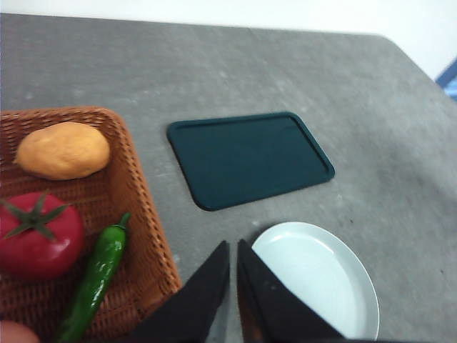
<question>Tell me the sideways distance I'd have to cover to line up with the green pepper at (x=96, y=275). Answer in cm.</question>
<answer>13.5 cm left</answer>
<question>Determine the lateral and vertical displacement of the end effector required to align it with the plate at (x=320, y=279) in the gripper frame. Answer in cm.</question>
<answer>11.6 cm right, 21.7 cm down</answer>
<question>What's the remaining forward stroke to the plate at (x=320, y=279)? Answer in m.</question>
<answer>~0.253 m</answer>
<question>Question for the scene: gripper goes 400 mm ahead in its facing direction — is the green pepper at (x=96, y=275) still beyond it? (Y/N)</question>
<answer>N</answer>
